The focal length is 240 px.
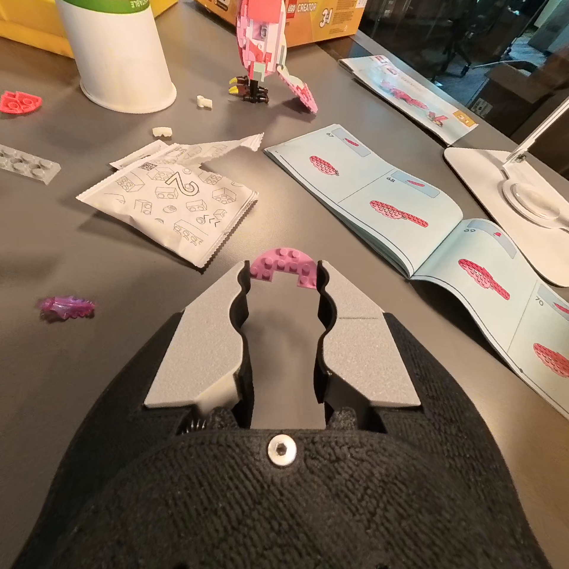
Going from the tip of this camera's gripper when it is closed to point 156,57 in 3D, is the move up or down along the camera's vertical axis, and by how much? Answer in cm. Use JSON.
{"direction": "up", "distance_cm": 20.3}

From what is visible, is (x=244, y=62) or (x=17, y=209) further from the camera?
(x=244, y=62)

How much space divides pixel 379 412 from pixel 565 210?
449mm

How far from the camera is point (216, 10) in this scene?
0.378 meters

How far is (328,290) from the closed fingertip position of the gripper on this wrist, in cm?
5.4

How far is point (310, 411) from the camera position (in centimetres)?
14.6

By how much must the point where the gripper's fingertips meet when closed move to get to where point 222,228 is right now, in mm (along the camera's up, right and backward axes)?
(32, -51, -42)

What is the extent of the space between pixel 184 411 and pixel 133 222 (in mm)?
156

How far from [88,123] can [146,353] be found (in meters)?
0.264

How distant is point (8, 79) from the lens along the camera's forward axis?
22.7 cm

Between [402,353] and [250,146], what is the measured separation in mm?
188

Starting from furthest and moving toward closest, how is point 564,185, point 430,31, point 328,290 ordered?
1. point 430,31
2. point 564,185
3. point 328,290

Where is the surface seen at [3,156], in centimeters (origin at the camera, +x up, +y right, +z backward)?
(9.9, -21.7, -18.4)

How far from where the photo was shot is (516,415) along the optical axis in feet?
0.565

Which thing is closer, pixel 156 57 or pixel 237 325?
pixel 237 325

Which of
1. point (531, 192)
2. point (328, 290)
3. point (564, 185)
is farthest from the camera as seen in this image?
point (564, 185)

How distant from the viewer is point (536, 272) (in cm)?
25.3

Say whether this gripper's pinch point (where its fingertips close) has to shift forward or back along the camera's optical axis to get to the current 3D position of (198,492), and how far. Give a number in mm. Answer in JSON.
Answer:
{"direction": "back", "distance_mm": 109}

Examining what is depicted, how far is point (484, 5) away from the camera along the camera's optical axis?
281.4 cm

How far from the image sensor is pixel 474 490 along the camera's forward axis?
0.047 m

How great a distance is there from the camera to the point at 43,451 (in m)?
0.114

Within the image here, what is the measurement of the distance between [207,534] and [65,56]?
42.8 cm

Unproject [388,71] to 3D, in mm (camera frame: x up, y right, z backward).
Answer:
(381, 185, -427)

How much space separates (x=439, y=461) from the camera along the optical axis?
0.052 m

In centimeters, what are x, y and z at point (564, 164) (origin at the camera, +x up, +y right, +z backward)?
(93.2, 217.1, -185.2)

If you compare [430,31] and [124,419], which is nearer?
[124,419]

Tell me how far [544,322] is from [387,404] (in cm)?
26.3
